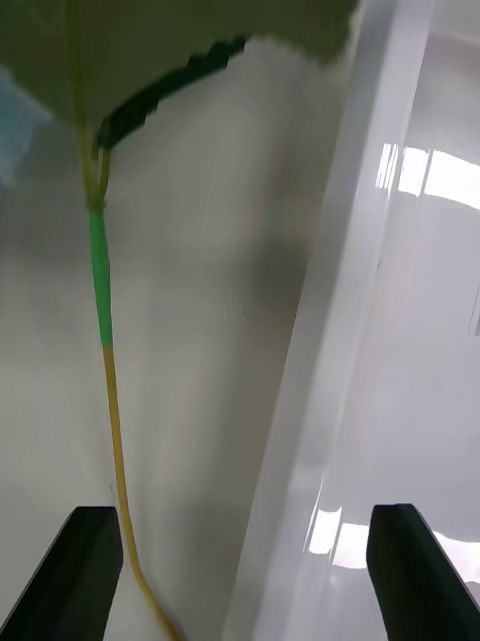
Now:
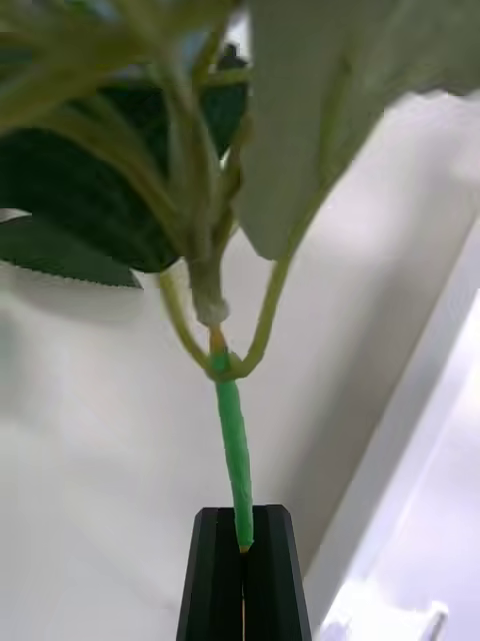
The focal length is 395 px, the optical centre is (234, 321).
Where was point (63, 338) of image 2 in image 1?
out of view
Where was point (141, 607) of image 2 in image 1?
out of view
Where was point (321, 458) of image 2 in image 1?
[235, 436]
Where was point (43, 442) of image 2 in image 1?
out of view
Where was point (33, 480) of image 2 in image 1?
out of view
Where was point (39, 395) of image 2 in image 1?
out of view
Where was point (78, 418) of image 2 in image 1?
out of view
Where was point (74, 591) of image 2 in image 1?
out of view
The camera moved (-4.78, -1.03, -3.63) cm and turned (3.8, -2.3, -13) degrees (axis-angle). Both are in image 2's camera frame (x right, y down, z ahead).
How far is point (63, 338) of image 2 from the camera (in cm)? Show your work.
In image 1: out of view, so can't triangulate
Depth by eye ≈ 18.9 cm
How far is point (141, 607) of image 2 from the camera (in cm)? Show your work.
In image 1: out of view, so can't triangulate
Depth by eye ≈ 19.3 cm
